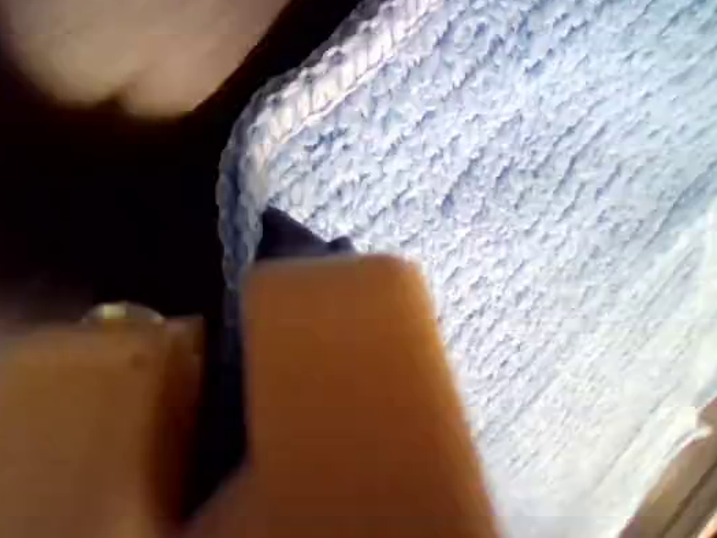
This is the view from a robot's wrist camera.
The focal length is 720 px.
How far is the spot at pixel (199, 6) from where the picture was taken? Roughly is fine.
134 millimetres.
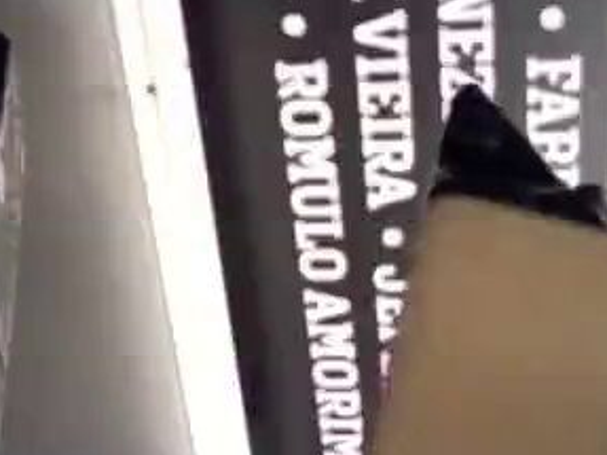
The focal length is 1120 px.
How far is the spot at pixel (142, 174) from where the picture was taken? Roughly is fine.
542 millimetres.
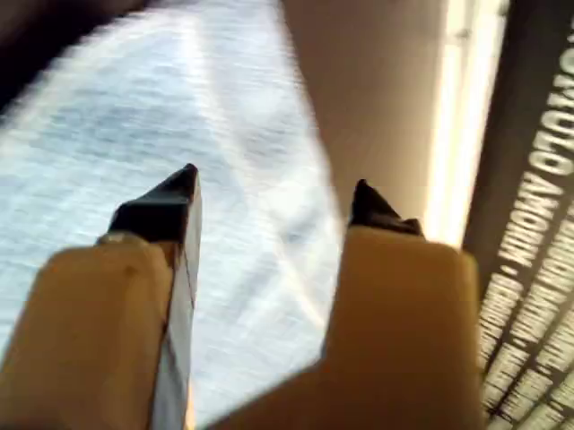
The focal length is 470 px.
How far is the spot at pixel (344, 56) from where the picture was taken? Roughly is fine.
219 millimetres.
